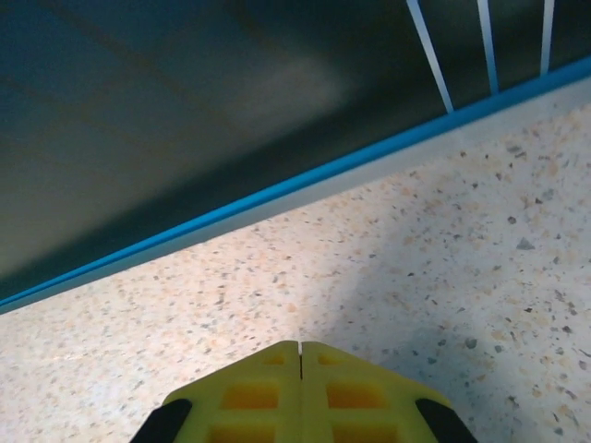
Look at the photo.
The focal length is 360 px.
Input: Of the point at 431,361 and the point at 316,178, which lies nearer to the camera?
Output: The point at 431,361
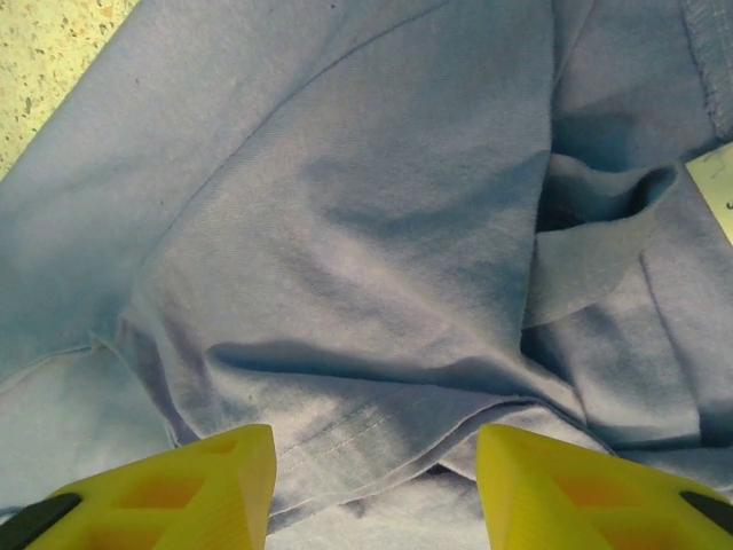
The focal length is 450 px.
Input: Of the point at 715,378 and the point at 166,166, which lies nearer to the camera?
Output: The point at 715,378
